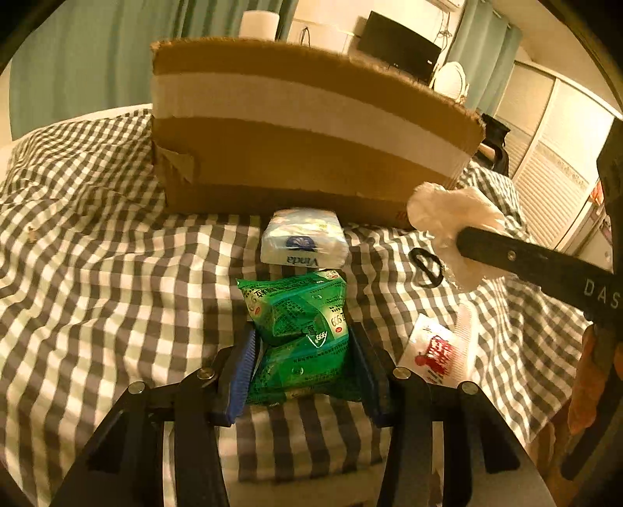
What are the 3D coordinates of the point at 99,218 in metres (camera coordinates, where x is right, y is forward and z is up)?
(-0.184, 0.156, 0.044)

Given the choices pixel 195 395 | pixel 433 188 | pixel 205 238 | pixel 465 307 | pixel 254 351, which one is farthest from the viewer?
pixel 465 307

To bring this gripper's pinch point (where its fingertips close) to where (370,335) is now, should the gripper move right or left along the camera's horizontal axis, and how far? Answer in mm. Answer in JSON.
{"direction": "right", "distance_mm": 47}

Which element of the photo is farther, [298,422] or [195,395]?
[298,422]

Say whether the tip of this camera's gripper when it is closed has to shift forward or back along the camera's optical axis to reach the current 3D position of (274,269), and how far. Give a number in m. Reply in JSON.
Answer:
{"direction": "forward", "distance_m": 0.035}

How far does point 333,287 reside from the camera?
0.12 meters

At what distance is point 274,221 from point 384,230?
0.368 ft

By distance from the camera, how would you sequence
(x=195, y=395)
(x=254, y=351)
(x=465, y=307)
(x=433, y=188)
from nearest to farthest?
(x=195, y=395) → (x=254, y=351) → (x=433, y=188) → (x=465, y=307)

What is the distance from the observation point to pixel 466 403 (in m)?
0.06

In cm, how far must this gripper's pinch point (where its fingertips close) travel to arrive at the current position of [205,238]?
9.7

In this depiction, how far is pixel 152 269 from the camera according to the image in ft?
0.45

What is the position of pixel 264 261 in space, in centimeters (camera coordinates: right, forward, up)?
(-2.5, 16.0, 0.4)

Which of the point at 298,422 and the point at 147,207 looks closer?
the point at 298,422

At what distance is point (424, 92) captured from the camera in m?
0.12

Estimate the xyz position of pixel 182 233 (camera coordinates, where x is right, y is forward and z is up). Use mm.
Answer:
(-89, 162, 25)

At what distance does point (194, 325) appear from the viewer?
129mm

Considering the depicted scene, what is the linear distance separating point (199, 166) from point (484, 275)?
0.647ft

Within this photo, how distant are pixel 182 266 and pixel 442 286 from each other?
0.23 metres

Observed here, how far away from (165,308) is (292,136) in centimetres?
13.5

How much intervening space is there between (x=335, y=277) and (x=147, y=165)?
10.12 inches

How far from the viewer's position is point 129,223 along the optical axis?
0.526ft

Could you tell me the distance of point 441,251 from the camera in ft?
0.44

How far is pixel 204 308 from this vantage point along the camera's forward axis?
0.14m

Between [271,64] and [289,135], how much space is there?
0.167ft

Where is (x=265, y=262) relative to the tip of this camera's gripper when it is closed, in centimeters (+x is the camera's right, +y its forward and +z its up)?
(-2.4, 3.0, 3.8)

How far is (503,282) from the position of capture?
244mm

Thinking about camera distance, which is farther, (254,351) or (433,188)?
(433,188)
